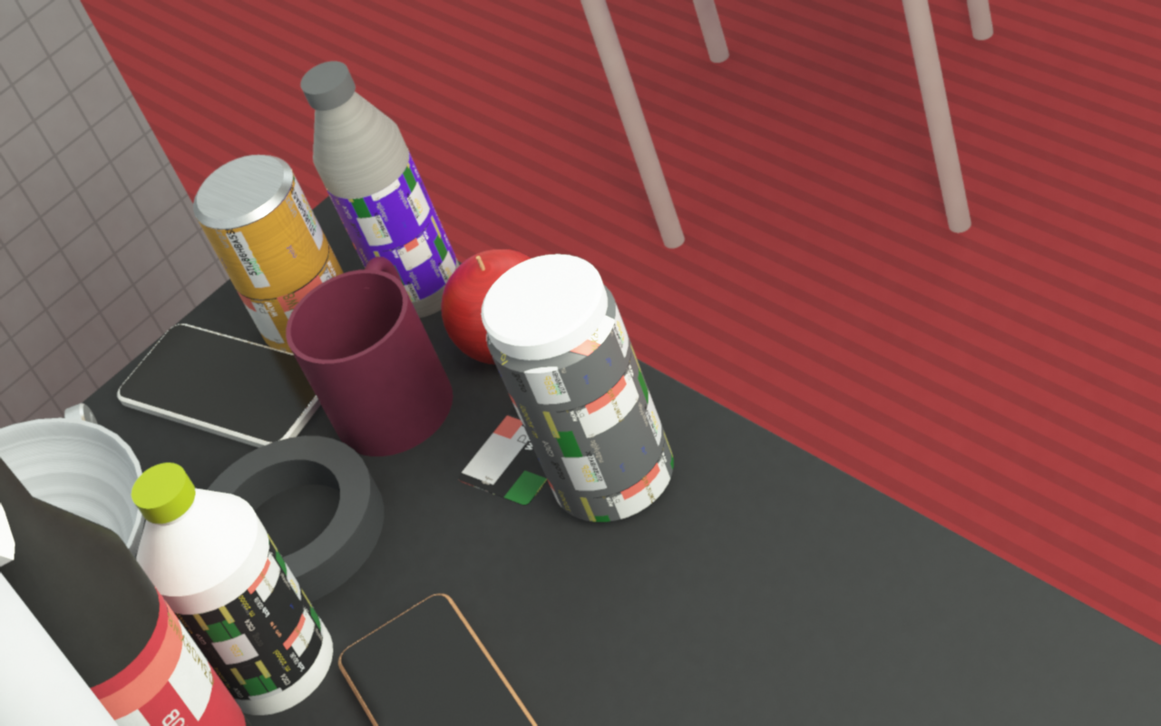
Depth reading at the can @ [265, 239]?
It's 126.6 centimeters away.
Depth reading at the mug @ [376, 380]?
It's 121.1 centimeters away.
Depth reading at the bottle @ [230, 591]?
It's 107.3 centimeters away.
Depth reading at point [239, 678]?
It's 111.9 centimeters away.
Depth reading at point [385, 176]?
It's 125.4 centimeters away.
